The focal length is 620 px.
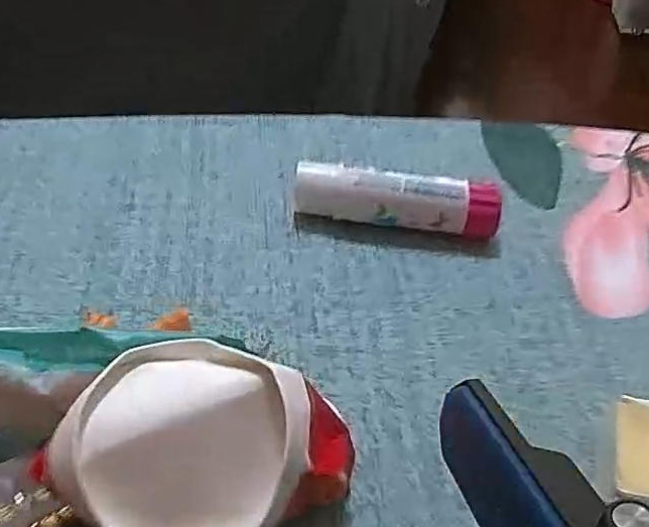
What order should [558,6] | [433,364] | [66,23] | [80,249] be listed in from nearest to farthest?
[433,364], [80,249], [66,23], [558,6]

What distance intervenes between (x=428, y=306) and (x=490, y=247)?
0.047 metres

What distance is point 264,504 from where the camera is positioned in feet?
0.377

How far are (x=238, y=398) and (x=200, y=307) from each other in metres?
0.101

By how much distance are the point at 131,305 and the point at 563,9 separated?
2199 mm

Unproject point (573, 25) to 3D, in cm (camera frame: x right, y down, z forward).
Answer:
(88.8, -76.8, 188.0)

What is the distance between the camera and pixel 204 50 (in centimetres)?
50.4

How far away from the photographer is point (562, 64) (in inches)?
64.47

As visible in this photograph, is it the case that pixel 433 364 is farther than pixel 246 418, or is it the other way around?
pixel 433 364

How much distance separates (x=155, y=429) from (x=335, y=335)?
0.107 metres

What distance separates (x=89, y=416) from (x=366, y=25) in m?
0.469

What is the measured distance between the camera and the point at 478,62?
157.2 centimetres

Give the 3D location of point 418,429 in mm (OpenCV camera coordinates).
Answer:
(31, 52, 191)

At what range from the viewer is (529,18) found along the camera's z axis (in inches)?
73.27

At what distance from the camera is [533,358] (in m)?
0.216

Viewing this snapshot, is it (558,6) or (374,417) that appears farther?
(558,6)

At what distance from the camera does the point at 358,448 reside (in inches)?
7.23

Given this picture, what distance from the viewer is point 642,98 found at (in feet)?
5.114

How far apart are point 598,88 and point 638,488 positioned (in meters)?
1.649

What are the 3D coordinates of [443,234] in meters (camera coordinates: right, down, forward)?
(0.051, -0.012, 0.259)

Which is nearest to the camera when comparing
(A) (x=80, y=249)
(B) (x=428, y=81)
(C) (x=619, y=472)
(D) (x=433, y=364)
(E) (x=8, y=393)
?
(E) (x=8, y=393)

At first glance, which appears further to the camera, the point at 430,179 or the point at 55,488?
the point at 430,179

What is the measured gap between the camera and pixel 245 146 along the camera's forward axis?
0.289 meters
